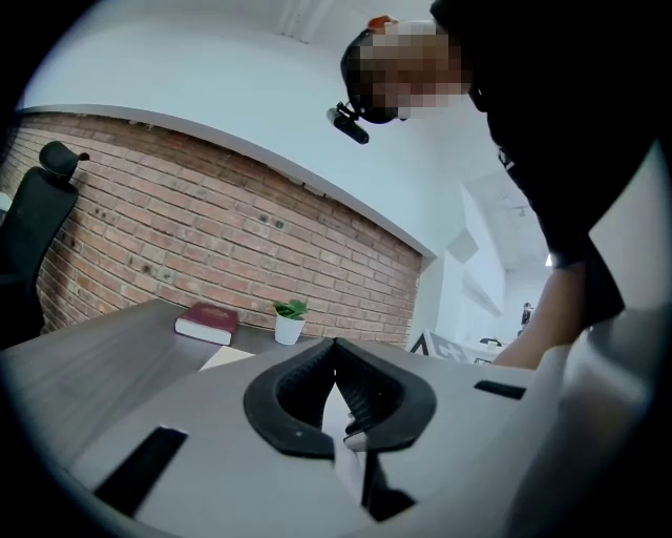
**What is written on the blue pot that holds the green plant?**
The pot is white, not blue.

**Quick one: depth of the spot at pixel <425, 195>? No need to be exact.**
106 centimeters

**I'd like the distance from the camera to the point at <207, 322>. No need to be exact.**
36 centimeters

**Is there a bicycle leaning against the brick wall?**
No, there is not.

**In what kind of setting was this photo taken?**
It was taken indoors, in a room with a brick wall and white upper walls.

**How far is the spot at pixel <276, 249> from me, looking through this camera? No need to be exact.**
66 centimeters

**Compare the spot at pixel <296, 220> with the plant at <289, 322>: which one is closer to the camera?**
the plant at <289, 322>

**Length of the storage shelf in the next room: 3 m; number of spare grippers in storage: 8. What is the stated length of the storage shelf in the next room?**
The storage shelf in the next room is stated to be 3 m long.

